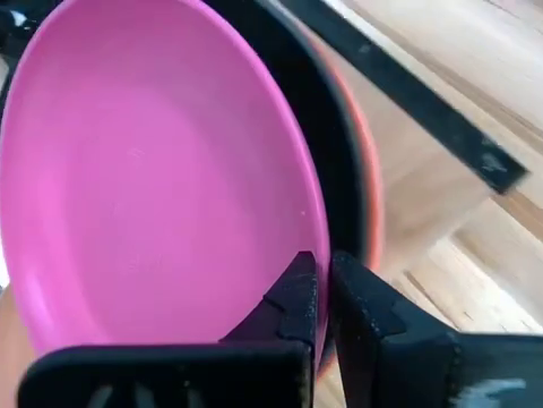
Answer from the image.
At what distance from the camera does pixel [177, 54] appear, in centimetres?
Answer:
About 13.3 cm.
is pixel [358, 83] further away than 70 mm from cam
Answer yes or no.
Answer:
Yes.
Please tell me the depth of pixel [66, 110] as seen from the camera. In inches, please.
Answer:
About 6.8 in.
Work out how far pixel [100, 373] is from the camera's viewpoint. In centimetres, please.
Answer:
About 3.7 cm.
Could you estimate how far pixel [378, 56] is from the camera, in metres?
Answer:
About 0.130 m.
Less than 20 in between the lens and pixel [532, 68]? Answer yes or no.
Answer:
Yes.
